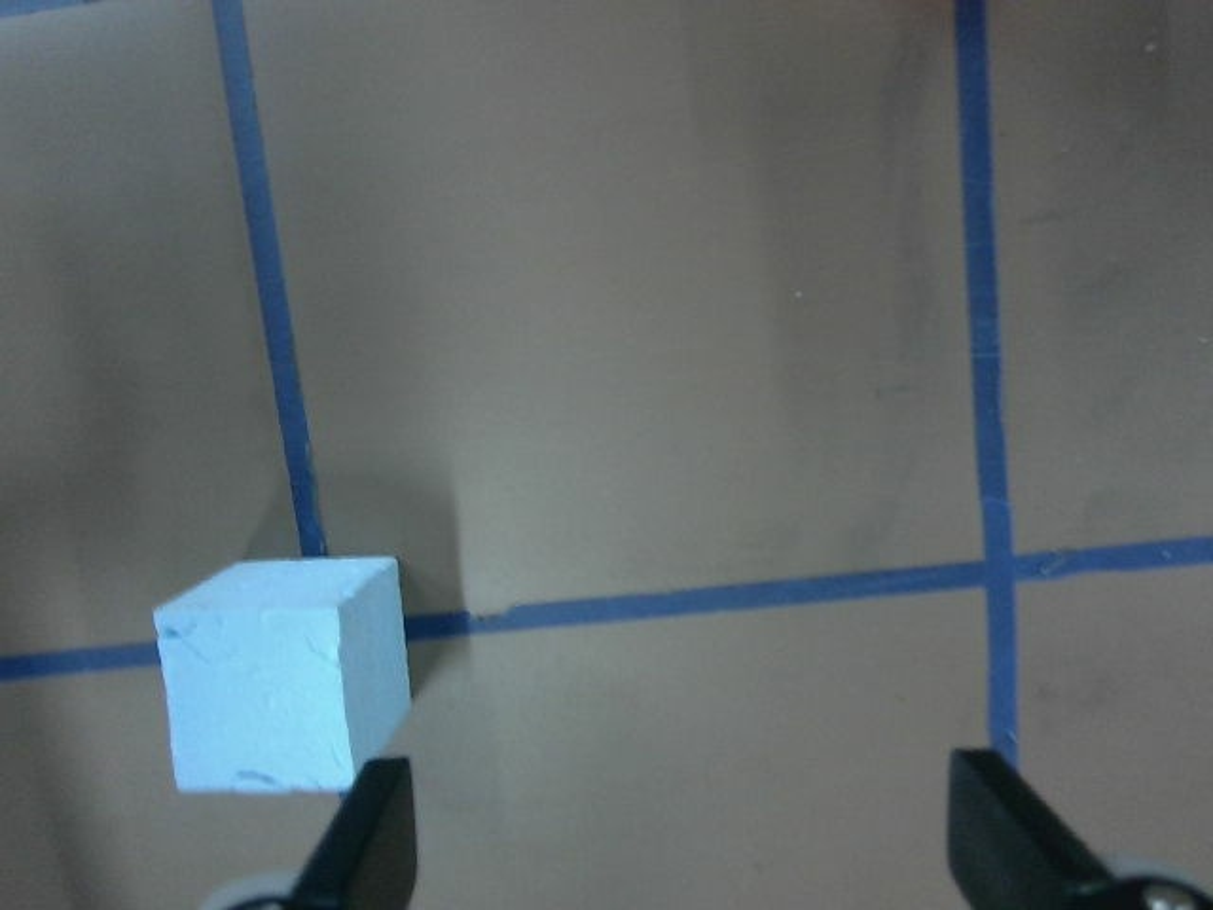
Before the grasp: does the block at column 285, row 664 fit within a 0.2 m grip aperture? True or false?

true

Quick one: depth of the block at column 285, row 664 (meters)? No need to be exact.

Maybe 0.27 m.

